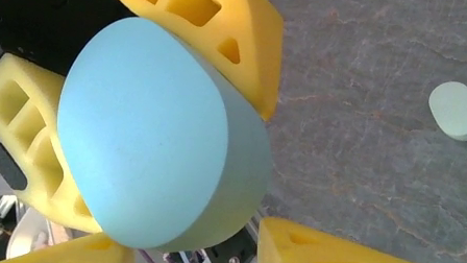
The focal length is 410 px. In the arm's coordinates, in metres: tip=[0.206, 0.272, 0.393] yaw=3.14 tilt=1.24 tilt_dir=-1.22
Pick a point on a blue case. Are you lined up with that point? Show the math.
Blue case: pixel (152, 133)
Where the gripper would land, going straight down: (199, 236)
Offset right in the picture ≈ 0.013 m (measured in the arm's xy plane; from this camera angle, the point appears left of the landing spot)
Offset up in the picture ≈ 0.011 m
Picture right, in the arm's axes = (cos(yaw), sin(yaw)) = (cos(3.14), sin(3.14)) = (-1.000, 0.002)
Picture up, in the arm's axes = (-sin(yaw), cos(yaw)) = (-0.002, -1.000)
Move = offset right * picture right + offset up * picture up = 0.013 * (-1.000, 0.002) + 0.011 * (-0.002, -1.000) = (-0.013, -0.011) m
New position = tip + move = (0.206, 0.272) + (-0.013, -0.011) = (0.193, 0.261) m
Distance to move = sqrt((-0.013)^2 + (-0.011)^2) = 0.017 m
Lined up (within 0.02 m)? 0.017 < 0.02, so yes
